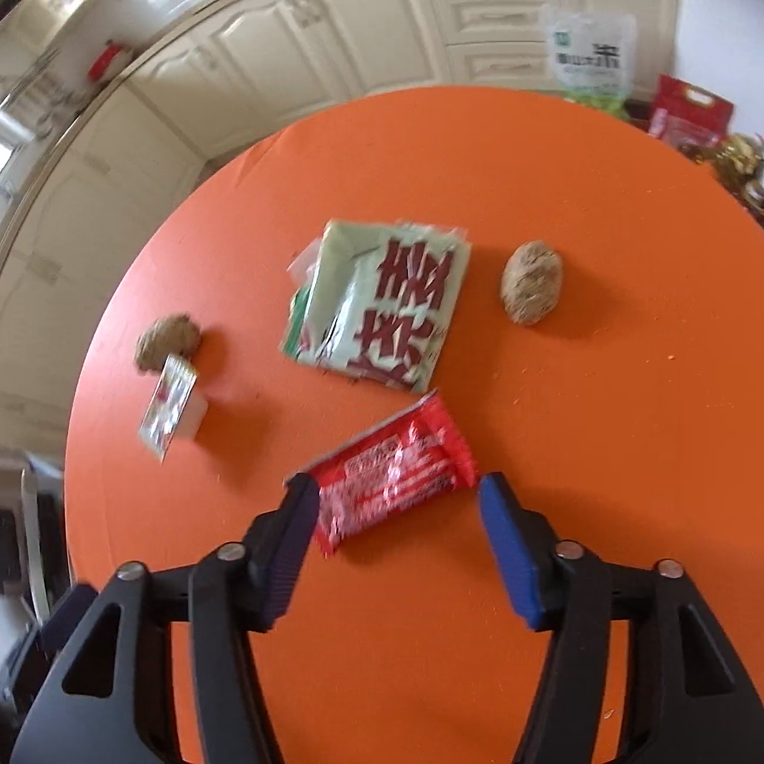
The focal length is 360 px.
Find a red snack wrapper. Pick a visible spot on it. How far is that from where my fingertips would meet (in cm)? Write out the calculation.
Where the fingertips would meet: pixel (399, 489), depth ≈ 12.9 cm
Red snack wrapper: pixel (393, 471), depth ≈ 13.4 cm
Forward = object depth − fingertip depth = 13.4 − 12.9 = 0.5 cm
Right of the fingertips ≈ -0.2 cm
Down from the fingertips ≈ -0.6 cm
Distance = √(forward² + right² + down²) = √(0.5² + (-0.2)² + (-0.6)²) = 0.8 cm
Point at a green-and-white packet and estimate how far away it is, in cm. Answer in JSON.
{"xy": [381, 306], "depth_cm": 14.0}
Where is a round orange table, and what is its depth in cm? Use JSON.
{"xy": [640, 441], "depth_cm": 11.6}
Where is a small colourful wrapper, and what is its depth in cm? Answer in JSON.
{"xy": [170, 406], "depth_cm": 16.1}
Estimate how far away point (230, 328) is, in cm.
18.3
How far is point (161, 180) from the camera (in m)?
1.382
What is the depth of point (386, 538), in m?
0.136
